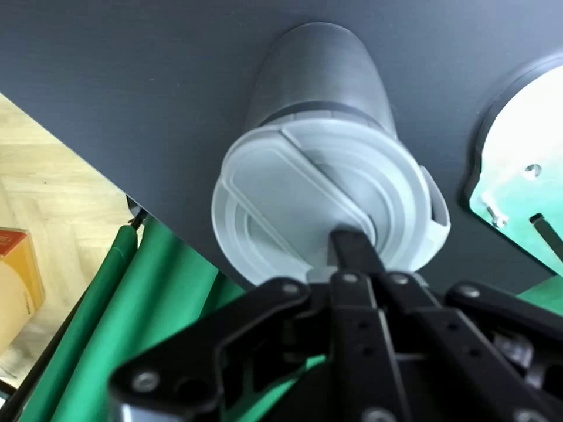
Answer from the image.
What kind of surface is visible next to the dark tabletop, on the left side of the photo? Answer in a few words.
A light wood-patterned floor
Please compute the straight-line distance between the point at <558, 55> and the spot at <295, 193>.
About 12.3 in, straight-line.
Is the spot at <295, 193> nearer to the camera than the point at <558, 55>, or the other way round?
The spot at <295, 193> is the nearer one.
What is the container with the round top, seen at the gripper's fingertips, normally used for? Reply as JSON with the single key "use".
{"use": "holding drinks"}
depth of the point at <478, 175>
Somewhere near 15.6 in.
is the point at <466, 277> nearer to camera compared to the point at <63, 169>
Yes
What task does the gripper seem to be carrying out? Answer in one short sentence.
It seems to be handling the lid of a grey cup.
